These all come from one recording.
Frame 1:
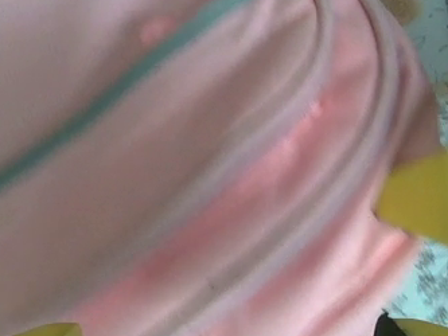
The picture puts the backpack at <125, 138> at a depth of 19 centimeters.
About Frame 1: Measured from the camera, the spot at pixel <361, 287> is 18 centimeters away.
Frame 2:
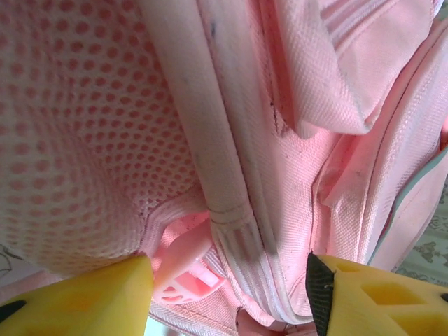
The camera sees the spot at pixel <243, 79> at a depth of 7 centimeters.
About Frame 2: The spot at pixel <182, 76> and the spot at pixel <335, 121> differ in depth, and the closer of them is the spot at pixel <182, 76>.
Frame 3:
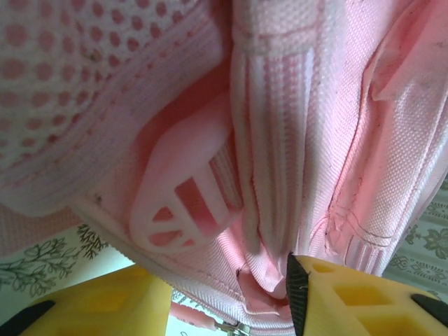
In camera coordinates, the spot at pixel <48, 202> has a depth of 6 centimeters.
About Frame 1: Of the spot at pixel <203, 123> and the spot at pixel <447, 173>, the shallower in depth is the spot at pixel <447, 173>.
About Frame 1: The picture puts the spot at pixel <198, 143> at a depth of 18 centimeters.
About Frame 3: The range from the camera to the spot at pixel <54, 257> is 8 centimeters.
